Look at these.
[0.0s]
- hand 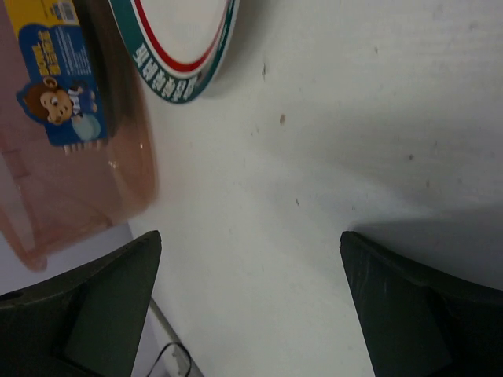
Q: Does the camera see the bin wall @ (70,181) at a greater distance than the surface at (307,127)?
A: Yes.
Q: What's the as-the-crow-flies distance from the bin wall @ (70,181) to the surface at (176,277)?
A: Just about 212 millimetres.
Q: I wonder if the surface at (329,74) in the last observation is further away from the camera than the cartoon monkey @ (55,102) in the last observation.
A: No.
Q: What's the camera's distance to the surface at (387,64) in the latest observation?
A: I'd say 102 millimetres.
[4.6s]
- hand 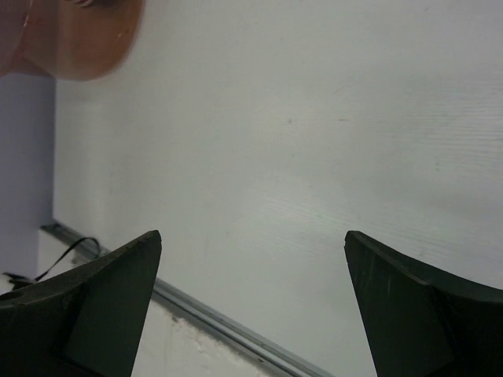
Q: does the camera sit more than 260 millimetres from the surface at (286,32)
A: Yes.
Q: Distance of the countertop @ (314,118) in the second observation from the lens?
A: 328 millimetres, roughly.
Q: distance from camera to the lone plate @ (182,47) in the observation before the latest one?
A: It's 201 millimetres away.
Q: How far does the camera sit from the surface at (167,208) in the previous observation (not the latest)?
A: It's roughly 377 millimetres from the lens.
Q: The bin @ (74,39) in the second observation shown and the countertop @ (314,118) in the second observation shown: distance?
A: I get 399 millimetres.
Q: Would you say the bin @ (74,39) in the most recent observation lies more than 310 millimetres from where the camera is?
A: Yes.
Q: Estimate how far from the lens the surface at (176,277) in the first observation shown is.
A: About 460 millimetres from the camera.
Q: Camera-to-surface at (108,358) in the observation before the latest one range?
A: I'd estimate 95 millimetres.
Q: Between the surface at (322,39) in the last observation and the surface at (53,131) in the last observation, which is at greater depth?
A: The surface at (53,131) in the last observation is farther.
